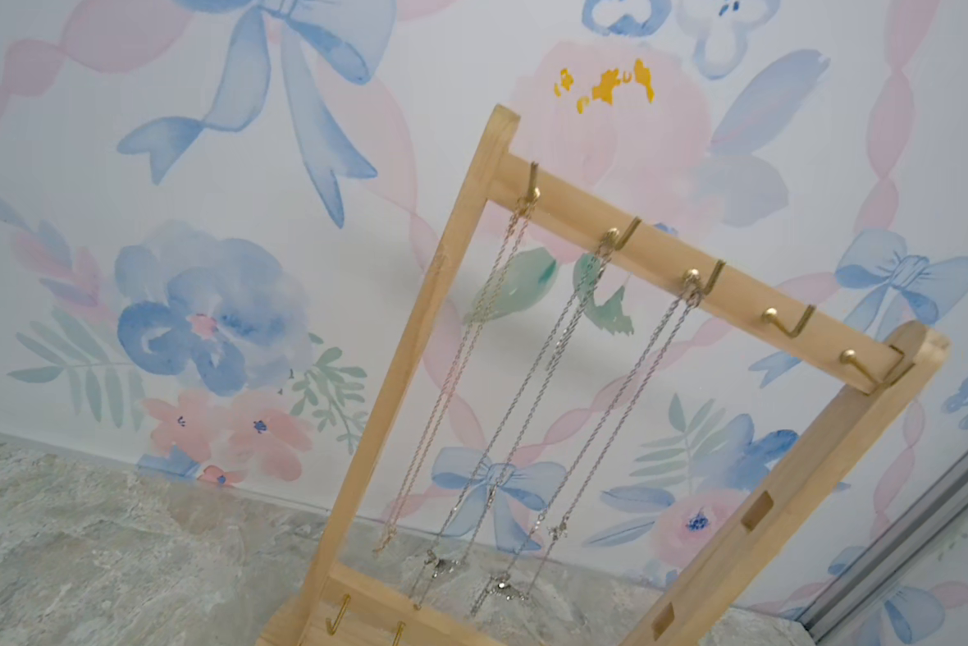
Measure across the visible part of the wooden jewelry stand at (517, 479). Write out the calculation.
True size ≈ 22.2 cm
Edge pixels: (373, 405), (739, 594)
Size in pixels = √((739 - 373)² + (594 - 405)²) = 412 px
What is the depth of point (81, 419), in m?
0.482
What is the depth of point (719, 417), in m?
0.562
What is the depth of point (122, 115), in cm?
37.0
